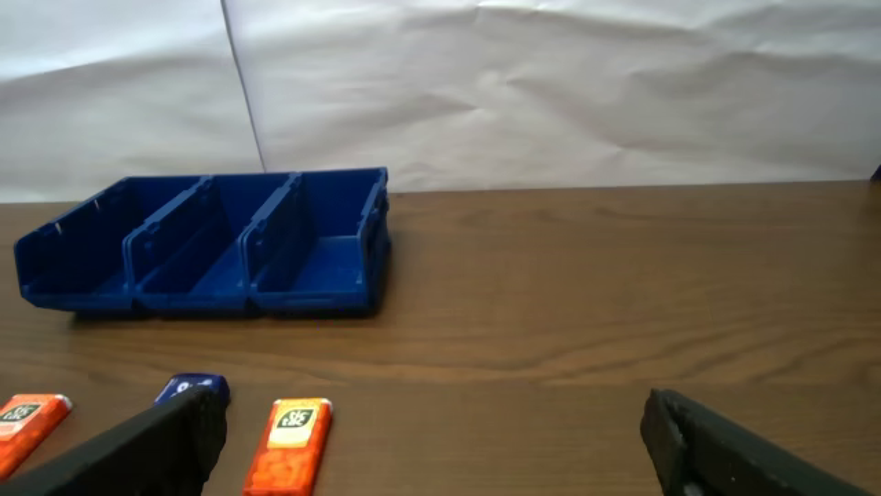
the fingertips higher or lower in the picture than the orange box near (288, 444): Higher
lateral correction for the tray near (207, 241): Left
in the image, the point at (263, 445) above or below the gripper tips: Below
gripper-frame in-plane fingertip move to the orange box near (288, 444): Left 3.7 inches and down 6.2 inches
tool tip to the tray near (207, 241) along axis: 12.6 inches
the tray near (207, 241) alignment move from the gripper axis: Left 9.3 inches and down 5.1 inches
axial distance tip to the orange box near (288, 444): 4.3 inches
